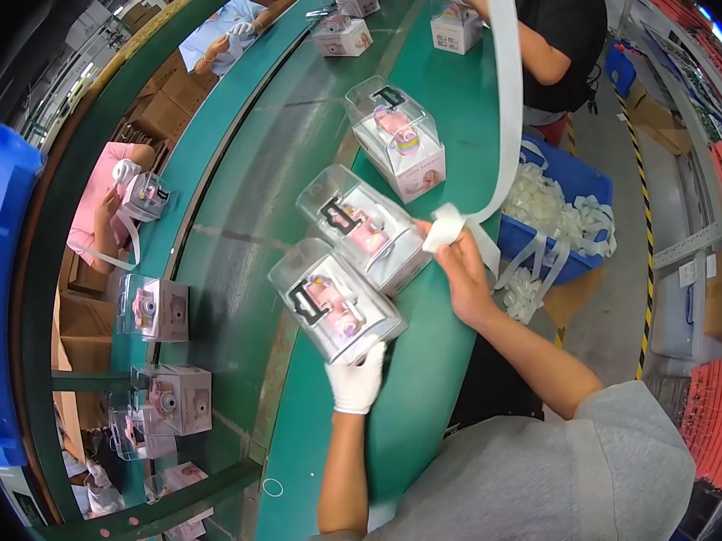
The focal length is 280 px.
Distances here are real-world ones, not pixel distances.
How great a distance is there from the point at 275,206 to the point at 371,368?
16.26 inches

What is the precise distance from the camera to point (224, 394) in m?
0.526

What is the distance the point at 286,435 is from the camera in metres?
0.459

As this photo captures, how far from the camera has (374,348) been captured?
0.367 meters

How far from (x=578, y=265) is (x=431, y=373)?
0.756 m

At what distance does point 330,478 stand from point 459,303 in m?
0.336

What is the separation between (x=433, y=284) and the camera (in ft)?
1.456

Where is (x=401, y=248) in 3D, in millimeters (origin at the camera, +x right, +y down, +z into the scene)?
(55, -30, 377)

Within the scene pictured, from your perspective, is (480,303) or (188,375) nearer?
(480,303)

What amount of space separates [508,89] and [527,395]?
52.4cm

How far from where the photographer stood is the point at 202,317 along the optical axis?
585 millimetres

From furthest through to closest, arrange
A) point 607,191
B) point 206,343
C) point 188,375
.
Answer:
point 607,191, point 206,343, point 188,375

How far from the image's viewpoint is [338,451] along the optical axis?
35.9 cm

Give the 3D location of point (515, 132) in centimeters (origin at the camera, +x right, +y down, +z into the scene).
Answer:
(22.5, -20.8, 32.7)

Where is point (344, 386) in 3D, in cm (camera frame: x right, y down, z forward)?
(-2.6, 17.1, 38.5)

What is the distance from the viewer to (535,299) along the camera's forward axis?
3.222 feet

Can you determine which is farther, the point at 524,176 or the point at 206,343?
the point at 524,176

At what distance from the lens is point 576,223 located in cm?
87.3

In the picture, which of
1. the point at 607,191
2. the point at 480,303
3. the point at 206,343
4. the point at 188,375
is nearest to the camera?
the point at 480,303

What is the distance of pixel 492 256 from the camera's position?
414 mm

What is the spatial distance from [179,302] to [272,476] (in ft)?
1.522

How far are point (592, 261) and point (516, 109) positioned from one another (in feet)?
2.439

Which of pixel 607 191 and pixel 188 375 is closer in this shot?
pixel 188 375
